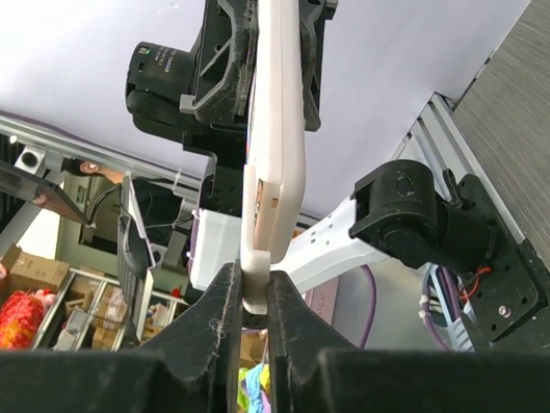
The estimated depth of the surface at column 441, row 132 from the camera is 64 cm.
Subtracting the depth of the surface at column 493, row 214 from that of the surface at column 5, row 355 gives -44 cm.
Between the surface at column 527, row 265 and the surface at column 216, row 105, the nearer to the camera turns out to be the surface at column 216, row 105.
